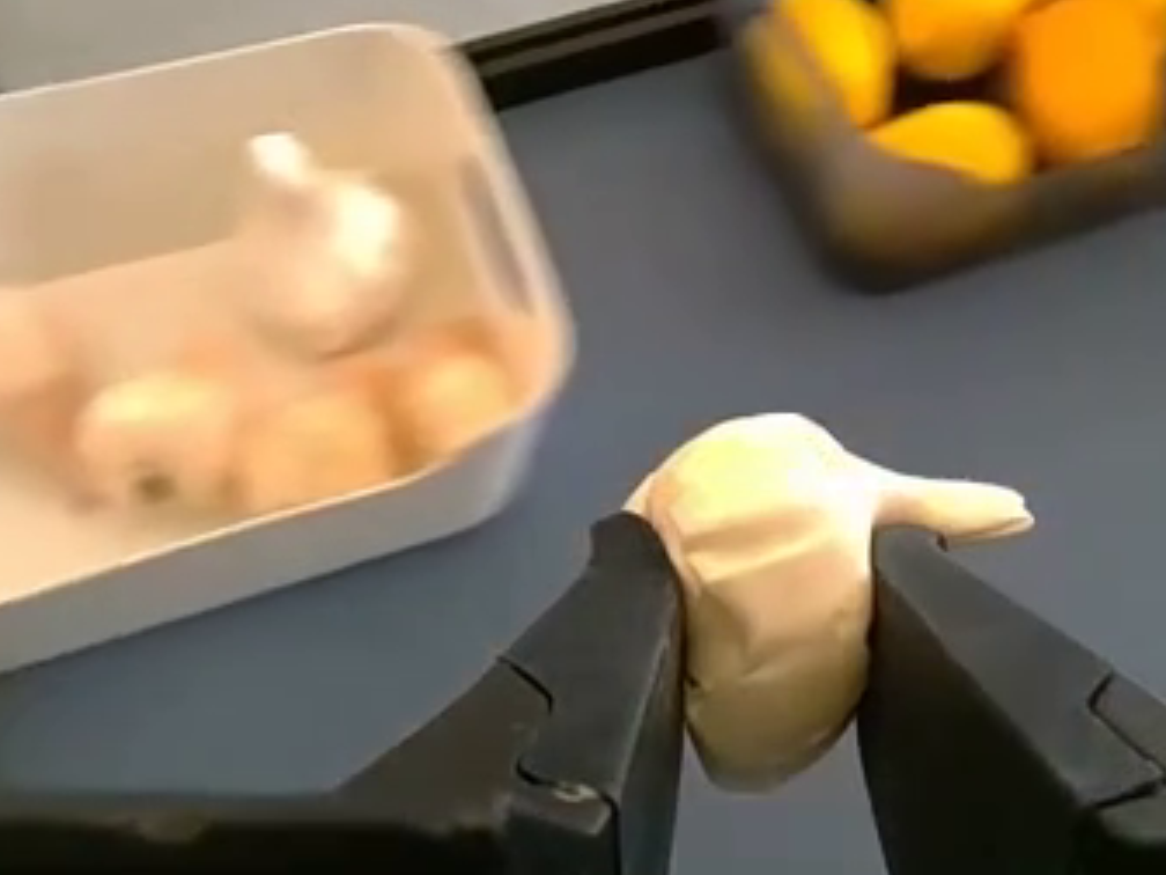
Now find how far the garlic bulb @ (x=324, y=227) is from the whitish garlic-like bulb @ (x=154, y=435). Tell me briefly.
Close to 78 millimeters.

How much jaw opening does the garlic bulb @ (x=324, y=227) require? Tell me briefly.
Around 56 millimeters, I'd say.

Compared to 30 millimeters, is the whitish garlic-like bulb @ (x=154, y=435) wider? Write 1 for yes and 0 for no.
1

